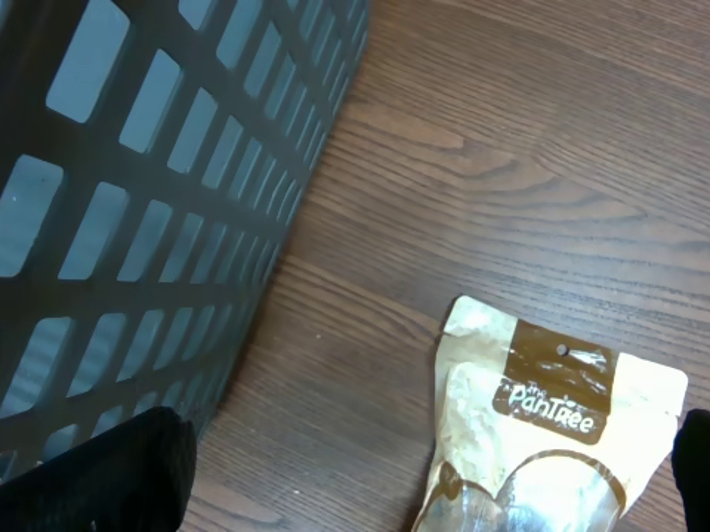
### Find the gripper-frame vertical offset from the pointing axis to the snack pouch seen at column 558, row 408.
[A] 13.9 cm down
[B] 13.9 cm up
A

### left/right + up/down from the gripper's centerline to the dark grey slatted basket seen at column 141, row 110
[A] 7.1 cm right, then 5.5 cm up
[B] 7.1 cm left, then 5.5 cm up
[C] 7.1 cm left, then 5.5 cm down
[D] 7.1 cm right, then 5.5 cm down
B

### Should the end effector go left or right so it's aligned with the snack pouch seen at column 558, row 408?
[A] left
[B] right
B

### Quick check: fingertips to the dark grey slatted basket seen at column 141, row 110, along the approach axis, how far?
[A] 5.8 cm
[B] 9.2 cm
A

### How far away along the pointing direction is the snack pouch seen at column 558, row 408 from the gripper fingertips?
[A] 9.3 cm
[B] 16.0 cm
B

